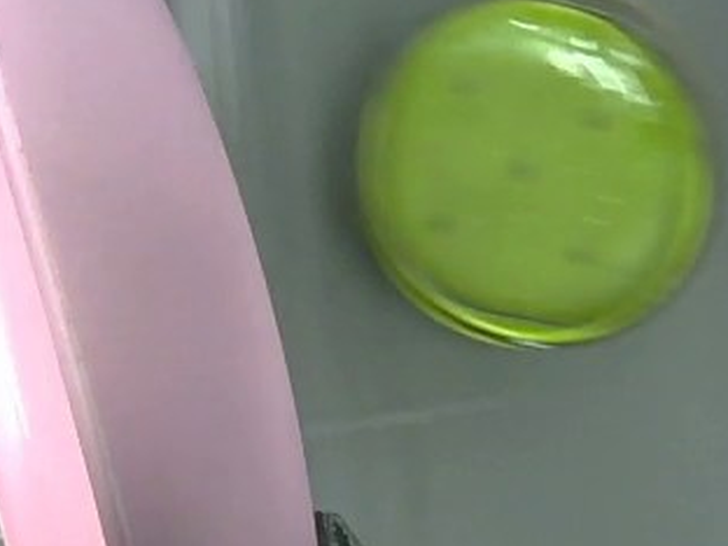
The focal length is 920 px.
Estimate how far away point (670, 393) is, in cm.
44.6
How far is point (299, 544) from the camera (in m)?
0.096
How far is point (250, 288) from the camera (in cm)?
9.3
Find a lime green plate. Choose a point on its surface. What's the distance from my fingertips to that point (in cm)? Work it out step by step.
Where the fingertips would meet: pixel (261, 533), depth ≈ 14.9 cm
Lime green plate: pixel (535, 178), depth ≈ 40.8 cm
Ahead = object depth − fingertip depth = 40.8 − 14.9 = 25.9 cm
Right of the fingertips ≈ 11.6 cm
Down from the fingertips ≈ -12.3 cm
Total distance = √(ahead² + right² + down²) = √(25.9² + 11.6² + (-12.3)²) = 30.9 cm
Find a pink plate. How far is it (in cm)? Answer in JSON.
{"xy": [80, 208], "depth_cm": 7.9}
